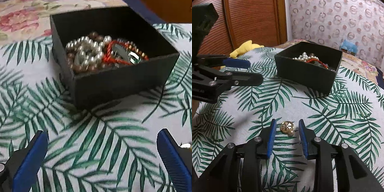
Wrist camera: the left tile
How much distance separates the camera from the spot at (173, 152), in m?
0.089 meters
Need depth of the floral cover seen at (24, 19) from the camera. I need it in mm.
882 millimeters
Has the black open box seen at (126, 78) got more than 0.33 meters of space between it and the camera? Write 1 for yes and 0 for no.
0
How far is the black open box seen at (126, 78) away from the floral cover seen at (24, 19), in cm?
93.8 centimeters
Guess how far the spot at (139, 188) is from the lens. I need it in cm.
14.7 centimeters
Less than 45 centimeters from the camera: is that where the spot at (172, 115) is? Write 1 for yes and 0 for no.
1
